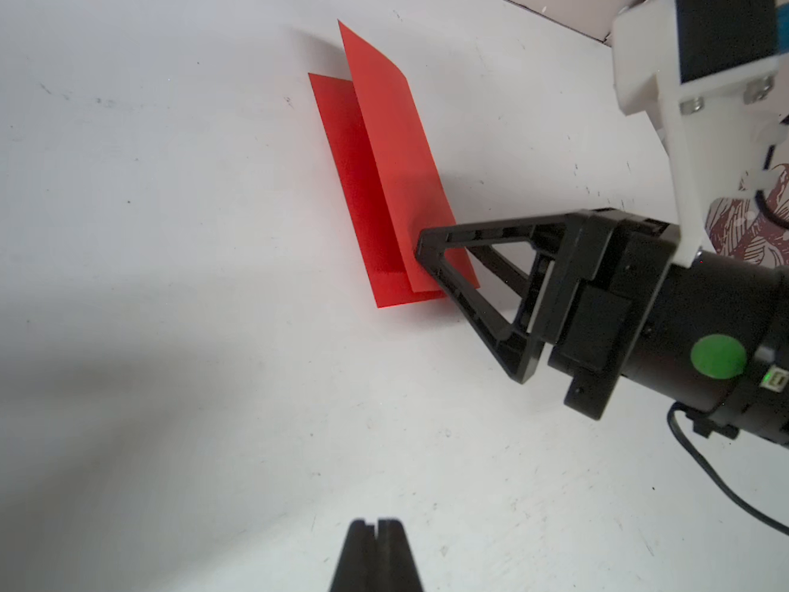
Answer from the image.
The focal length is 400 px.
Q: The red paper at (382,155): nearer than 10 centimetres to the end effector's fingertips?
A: no
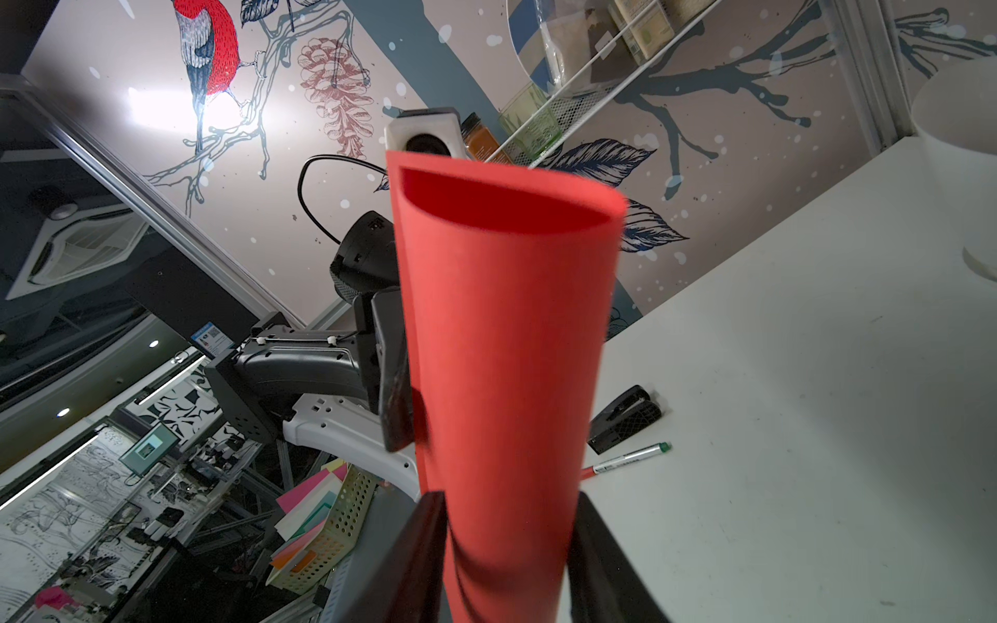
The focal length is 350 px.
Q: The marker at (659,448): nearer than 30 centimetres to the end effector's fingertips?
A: no
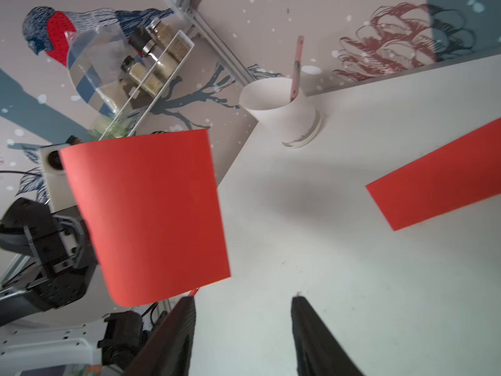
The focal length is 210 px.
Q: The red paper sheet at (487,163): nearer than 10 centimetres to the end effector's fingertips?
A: no
